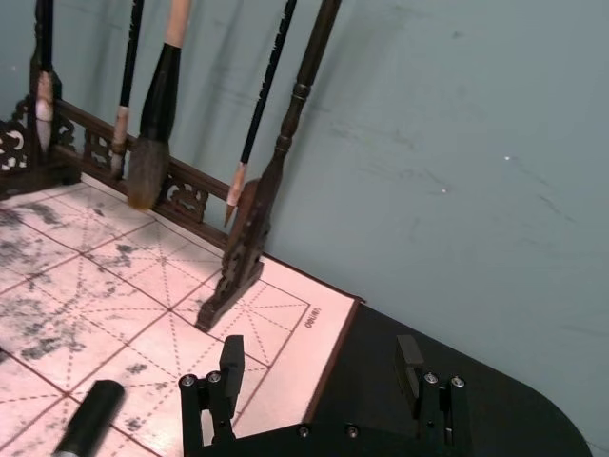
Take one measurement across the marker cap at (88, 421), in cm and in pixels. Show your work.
Physical size ~ 2.1 cm
Edges: (74, 414), (108, 432)
Size in pixels = sqrt((108 - 74)**2 + (432 - 414)**2) = 38 px
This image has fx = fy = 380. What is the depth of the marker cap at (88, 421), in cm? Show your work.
Distance = focal length * physical size / size in pixels = 380 * 2.1 / 38 = 21.0 cm
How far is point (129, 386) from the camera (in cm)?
25.3
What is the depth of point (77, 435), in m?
0.202
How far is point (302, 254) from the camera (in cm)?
44.8
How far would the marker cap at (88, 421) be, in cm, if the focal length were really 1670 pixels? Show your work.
Distance = focal length * physical size / size in pixels = 1670 * 2.1 / 38 = 92.3 cm
